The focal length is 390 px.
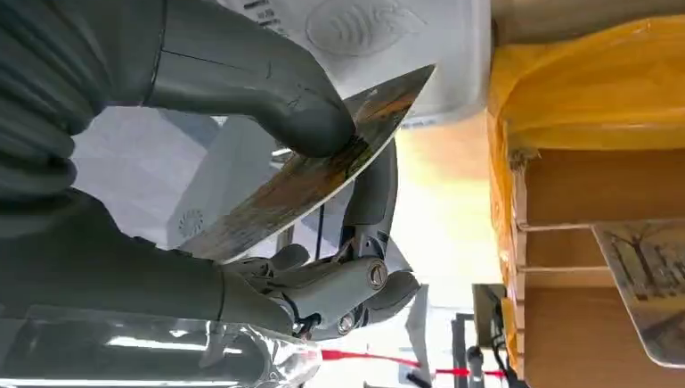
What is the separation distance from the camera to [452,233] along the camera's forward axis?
1.329ft

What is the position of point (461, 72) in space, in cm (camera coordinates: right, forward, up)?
(4.6, 14.9, 4.7)

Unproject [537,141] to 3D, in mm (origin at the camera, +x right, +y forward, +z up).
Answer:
(67, 132, 18)

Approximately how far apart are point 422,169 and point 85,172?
231.2cm

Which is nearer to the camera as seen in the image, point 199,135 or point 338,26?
point 338,26

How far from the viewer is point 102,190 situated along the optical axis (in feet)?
7.556

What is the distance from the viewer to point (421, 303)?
3.370 m

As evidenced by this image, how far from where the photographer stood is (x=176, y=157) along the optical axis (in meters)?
1.864

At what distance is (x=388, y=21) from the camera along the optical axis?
0.427 feet

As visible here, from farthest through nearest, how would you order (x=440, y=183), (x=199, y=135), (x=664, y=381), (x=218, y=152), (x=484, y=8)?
(x=199, y=135), (x=218, y=152), (x=440, y=183), (x=664, y=381), (x=484, y=8)

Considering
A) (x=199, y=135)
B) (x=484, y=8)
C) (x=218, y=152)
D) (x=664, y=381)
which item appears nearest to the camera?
(x=484, y=8)

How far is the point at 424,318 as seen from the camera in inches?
130.17

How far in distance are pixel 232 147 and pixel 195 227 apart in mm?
279

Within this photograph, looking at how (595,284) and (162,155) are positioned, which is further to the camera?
(162,155)

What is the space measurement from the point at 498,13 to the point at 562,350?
19.0 cm

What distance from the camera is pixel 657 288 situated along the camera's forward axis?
0.377 feet

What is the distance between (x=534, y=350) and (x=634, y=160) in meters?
0.136

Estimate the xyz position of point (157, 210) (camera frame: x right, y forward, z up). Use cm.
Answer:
(-125.0, 257.6, -11.4)

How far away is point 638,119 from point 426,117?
79 millimetres

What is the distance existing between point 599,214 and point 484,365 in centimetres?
196.1

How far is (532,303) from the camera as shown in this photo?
0.240 meters

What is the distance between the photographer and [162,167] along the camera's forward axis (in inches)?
77.36

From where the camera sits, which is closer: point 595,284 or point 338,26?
point 338,26
